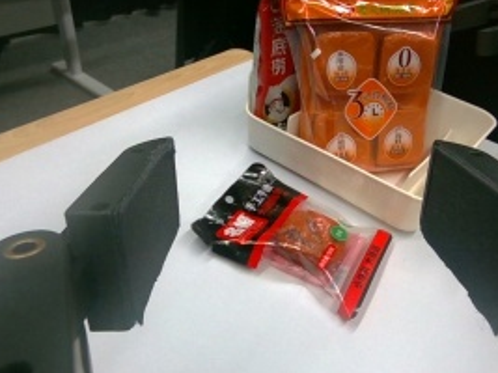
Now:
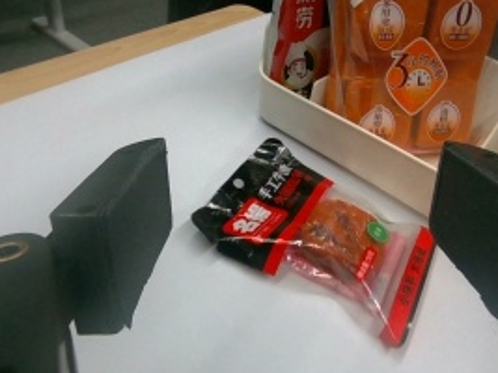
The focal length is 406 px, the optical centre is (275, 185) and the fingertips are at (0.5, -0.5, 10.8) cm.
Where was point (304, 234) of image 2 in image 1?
[280, 236]
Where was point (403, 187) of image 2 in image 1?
[365, 198]
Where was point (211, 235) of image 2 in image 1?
[207, 240]
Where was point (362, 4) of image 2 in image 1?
[320, 56]
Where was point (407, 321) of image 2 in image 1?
[359, 300]
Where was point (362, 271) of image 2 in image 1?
[323, 262]
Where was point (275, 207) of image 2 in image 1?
[258, 216]
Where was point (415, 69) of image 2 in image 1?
[369, 103]
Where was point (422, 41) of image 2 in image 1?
[372, 81]
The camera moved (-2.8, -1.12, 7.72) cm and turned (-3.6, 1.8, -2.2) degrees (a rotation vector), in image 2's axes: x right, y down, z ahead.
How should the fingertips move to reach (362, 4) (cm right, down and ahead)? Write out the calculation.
Match in image 1: (320, 56)
Lens distortion: small
Corrected for the turn = (320, 56) rotated by (3.6, -1.8, 2.2) degrees = (313, 29)
Shift in x = 313 − 362 = -49 px
Pixels from centre = 313 − 275 = 38 px
Depth = (focal length × move right − pixels from centre × move ahead) / shift = (406 × (-2.8) − 38 × 7.72) / (-49) = (-1136.8 − 293.36) / (-49) = -1430.16 / (-49) = 29.2 cm
Right of the camera = (x − centre x) × depth / focal length = (362 − 275) × 29.2 / 406 = 6.3 cm
Down from the camera = (y − centre y) × depth / focal length = (4 − 185) × 29.2 / 406 = -13.0 cm
From the fingertips = (right, down, depth) − fingertips = (6.3, -13.0, 29.2) − (0.5, -0.5, 10.8) = (5.8, -12.5, 18.4) cm
If I closed now, would that point be between the fingertips? no
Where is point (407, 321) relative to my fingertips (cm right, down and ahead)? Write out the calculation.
Match in image 1: (359, 300)
Lens distortion: small
Corrected for the turn = (359, 300) rotated by (3.6, -1.8, 2.2) degrees = (341, 275)
Shift in x = 341 − 407 = -66 px
Pixels from centre = 341 − 275 = 66 px
Depth = (focal length × move right − pixels from centre × move ahead) / shift = (406 × (-2.8) − 66 × 7.72) / (-66) = (-1136.8 − 509.52) / (-66) = -1646.32 / (-66) = 24.9 cm
Right of the camera = (x − centre x) × depth / focal length = (407 − 275) × 24.9 / 406 = 8.1 cm
Down from the camera = (y − centre y) × depth / focal length = (321 − 185) × 24.9 / 406 = 8.3 cm
From the fingertips = (right, down, depth) − fingertips = (8.1, 8.3, 24.9) − (0.5, -0.5, 10.8) = (7.6, 8.8, 14.1) cm
If I closed now, would that point be between the fingertips? no
